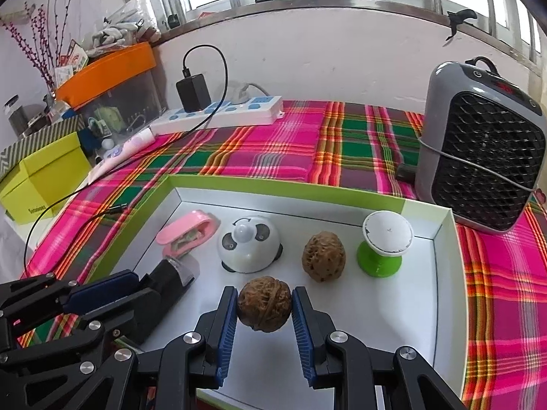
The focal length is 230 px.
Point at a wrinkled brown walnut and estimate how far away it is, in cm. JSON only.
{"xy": [264, 301], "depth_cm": 10.7}
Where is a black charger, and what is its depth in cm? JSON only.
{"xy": [193, 92], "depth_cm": 32.8}
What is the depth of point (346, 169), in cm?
21.7
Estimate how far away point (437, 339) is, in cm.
10.0
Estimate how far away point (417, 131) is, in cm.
26.1
